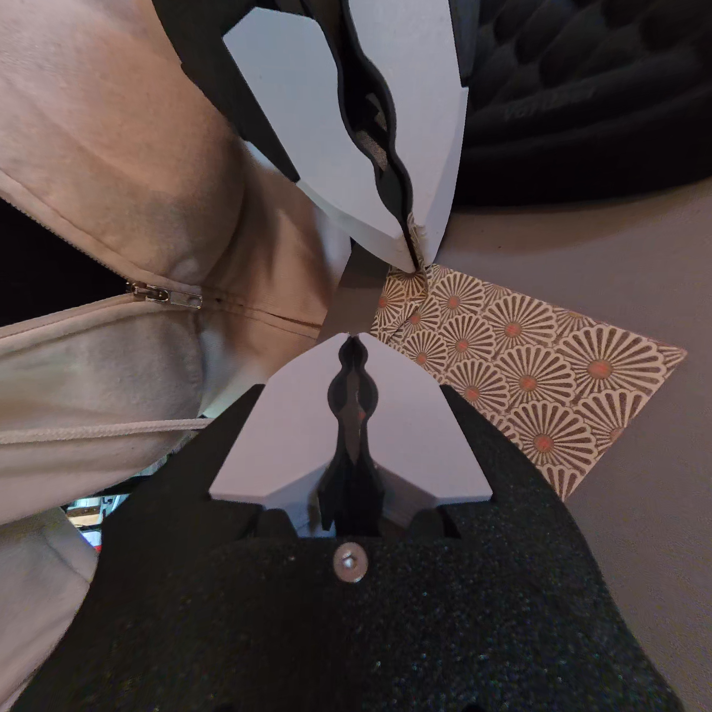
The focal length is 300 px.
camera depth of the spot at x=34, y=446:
0.15 m
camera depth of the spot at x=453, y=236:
0.12 m
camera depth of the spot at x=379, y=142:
0.13 m
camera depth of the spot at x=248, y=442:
0.08 m
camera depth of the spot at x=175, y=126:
0.14 m
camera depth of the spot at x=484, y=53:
0.10 m
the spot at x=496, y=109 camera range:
0.10 m
